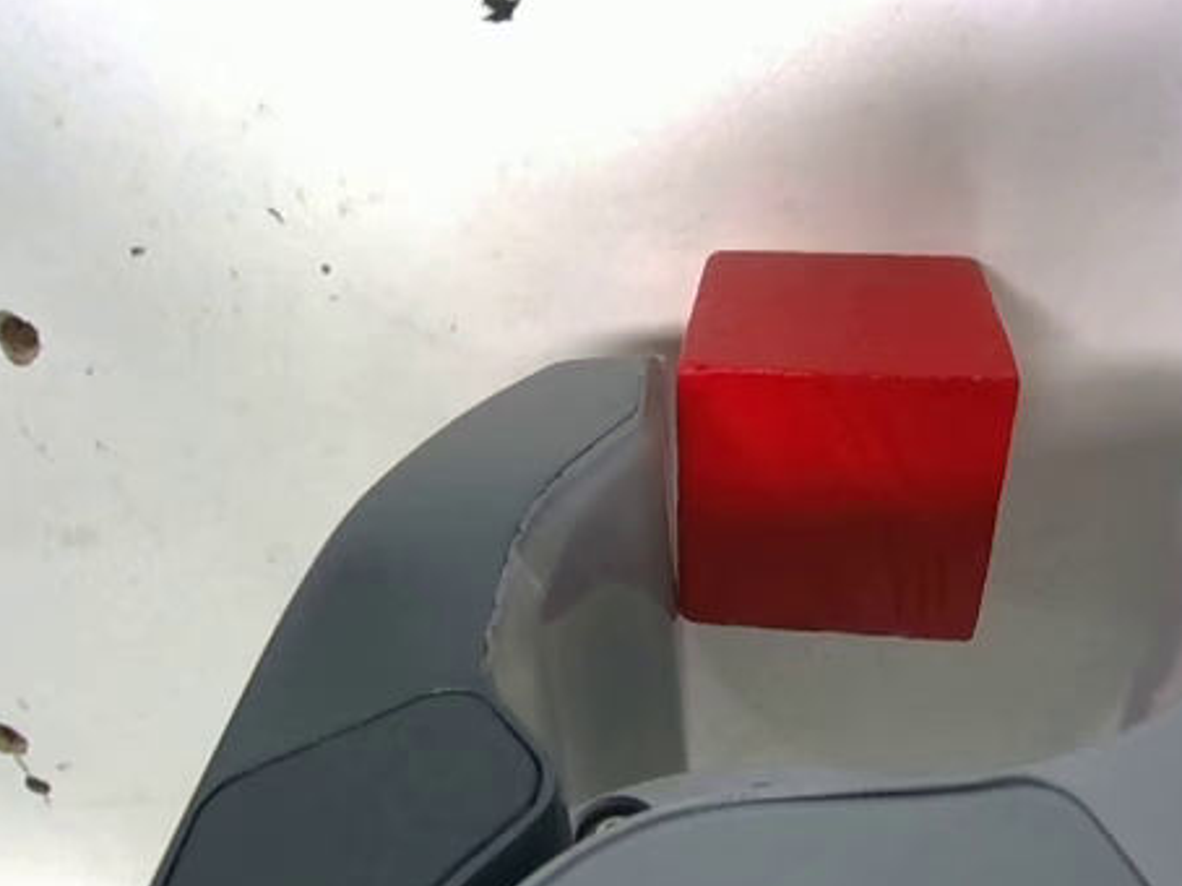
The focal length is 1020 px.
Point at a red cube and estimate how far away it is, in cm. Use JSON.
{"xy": [847, 394], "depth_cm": 11.7}
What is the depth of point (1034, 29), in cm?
13.1
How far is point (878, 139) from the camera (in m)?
0.141
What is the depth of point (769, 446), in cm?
12.2
